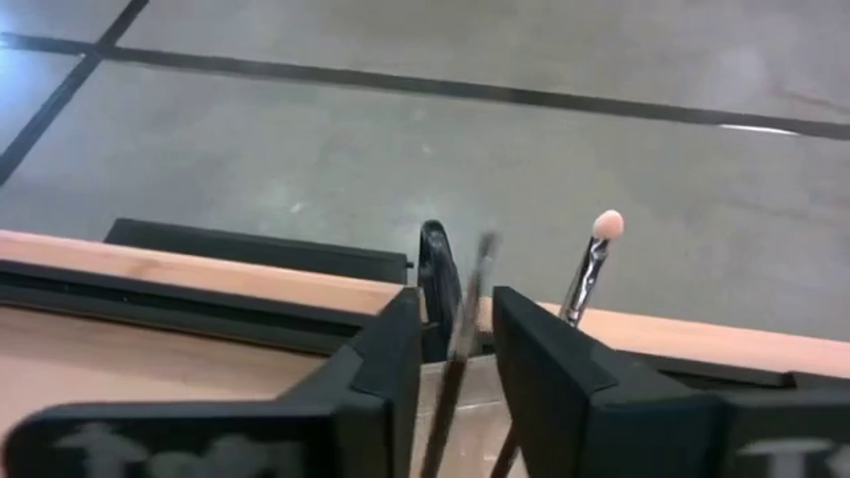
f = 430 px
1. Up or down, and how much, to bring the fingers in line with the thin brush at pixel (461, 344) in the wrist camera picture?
Down by 4.6 cm.
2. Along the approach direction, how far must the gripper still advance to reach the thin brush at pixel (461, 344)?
5.0 cm.
